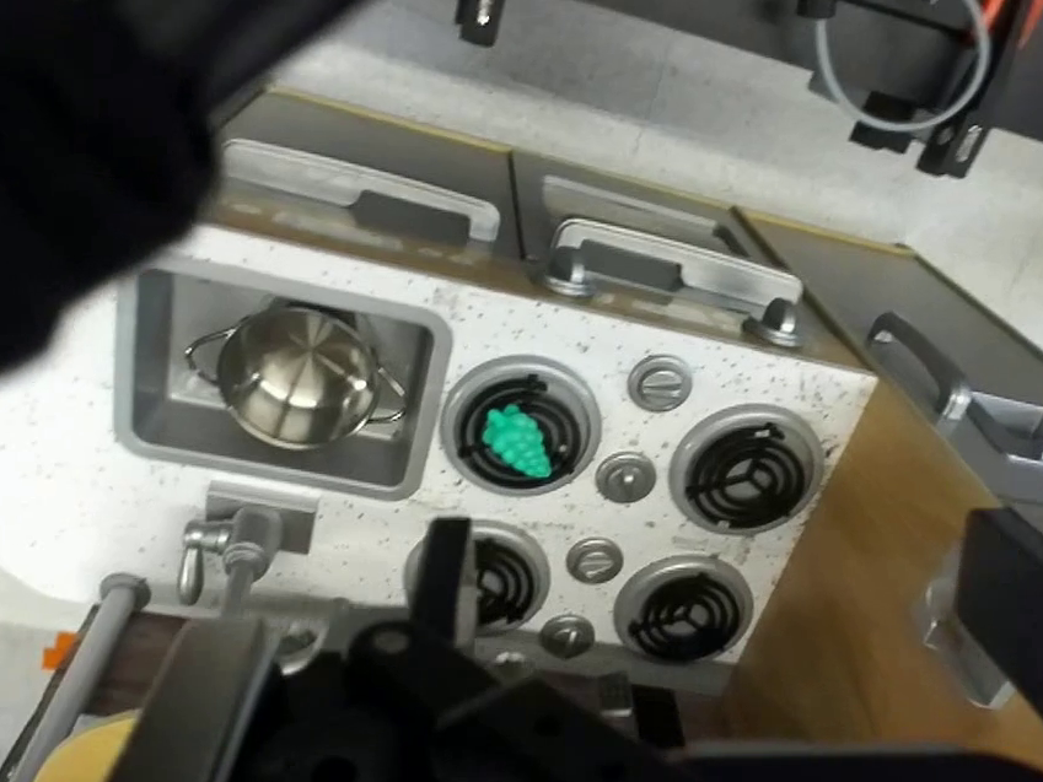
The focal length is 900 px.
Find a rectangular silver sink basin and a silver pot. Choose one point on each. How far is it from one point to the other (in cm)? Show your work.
Rectangular silver sink basin: pixel (186, 298), depth ≈ 73.6 cm
Silver pot: pixel (300, 378), depth ≈ 74.0 cm
Gap across the image ≈ 11.3 cm
Depth gap = 74.0 − 73.6 = 0.4 cm
Distance = √(gap across the image² + depth gap²) = √(11.3² + 0.4²) = 11.3 cm
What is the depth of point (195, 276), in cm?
66.8
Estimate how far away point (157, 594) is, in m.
0.827
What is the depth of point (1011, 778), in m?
0.090
